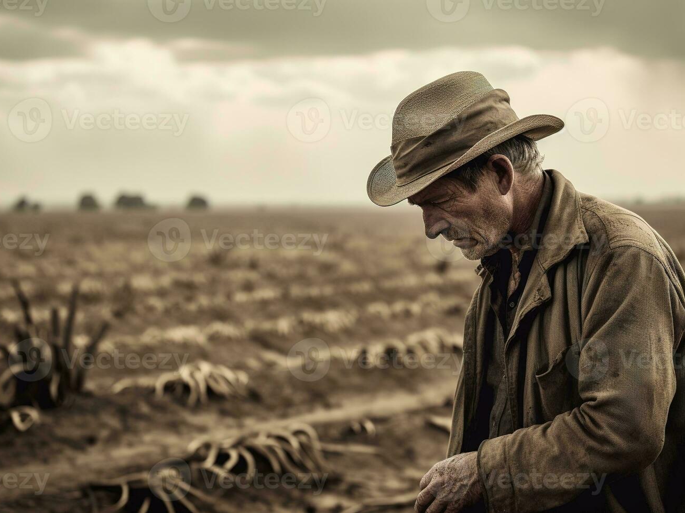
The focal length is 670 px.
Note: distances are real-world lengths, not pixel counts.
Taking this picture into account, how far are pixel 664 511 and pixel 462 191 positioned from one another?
3.58 feet

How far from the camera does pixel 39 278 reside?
14.9 m

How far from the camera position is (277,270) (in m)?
16.0

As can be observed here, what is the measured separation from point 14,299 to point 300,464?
9006 millimetres

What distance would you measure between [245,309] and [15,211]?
45.5 m

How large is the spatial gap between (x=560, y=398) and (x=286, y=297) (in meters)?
11.2

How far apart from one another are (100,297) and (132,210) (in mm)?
52181

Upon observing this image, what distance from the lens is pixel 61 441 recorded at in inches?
236

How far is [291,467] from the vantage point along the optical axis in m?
5.58

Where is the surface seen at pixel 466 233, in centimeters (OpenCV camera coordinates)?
(39, -7, 211)

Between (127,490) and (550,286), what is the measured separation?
13.2 feet

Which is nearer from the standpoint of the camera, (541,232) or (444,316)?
(541,232)

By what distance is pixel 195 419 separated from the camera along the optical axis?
21.8 ft

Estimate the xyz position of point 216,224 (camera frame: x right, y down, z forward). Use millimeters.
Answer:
(-7666, -1924, 40434)

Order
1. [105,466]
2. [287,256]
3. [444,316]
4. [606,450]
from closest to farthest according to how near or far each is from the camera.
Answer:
[606,450], [105,466], [444,316], [287,256]

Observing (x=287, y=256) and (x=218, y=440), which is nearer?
(x=218, y=440)

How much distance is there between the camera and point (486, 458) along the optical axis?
1869mm

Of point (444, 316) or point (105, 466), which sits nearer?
point (105, 466)

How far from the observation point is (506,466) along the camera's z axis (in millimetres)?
1828

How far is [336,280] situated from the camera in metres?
15.5

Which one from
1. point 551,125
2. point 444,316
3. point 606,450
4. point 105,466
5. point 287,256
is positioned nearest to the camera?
point 606,450

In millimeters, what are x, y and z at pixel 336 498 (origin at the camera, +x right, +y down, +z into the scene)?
(-46, 1927, 5293)

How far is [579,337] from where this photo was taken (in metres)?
1.86
